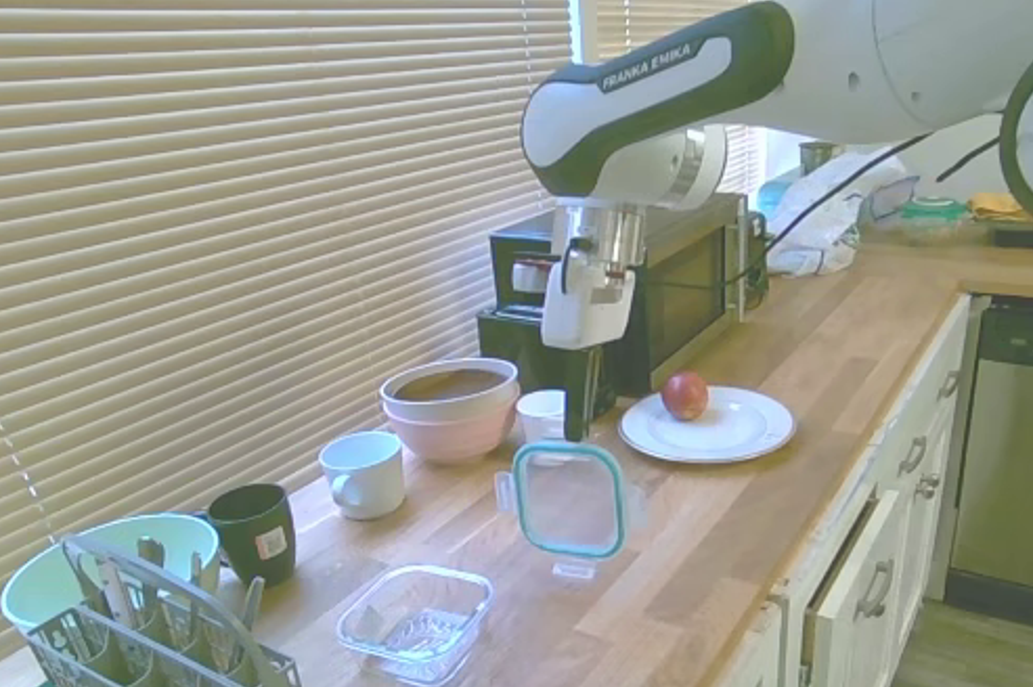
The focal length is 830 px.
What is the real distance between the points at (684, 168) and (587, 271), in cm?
11.9
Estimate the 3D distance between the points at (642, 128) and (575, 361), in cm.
27.6
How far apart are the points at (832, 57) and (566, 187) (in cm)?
22.6
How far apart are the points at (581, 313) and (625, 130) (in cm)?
17.8
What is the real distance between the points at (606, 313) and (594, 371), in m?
0.06
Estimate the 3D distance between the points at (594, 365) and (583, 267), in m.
0.13
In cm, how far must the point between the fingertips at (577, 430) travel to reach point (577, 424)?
1.2
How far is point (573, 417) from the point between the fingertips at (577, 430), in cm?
1.8
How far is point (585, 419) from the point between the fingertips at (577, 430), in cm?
2.0
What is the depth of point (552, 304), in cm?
72.3
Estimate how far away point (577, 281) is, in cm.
71.7
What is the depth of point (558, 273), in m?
0.72
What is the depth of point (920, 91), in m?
0.47
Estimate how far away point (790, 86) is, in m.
0.51
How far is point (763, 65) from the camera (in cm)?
50.5
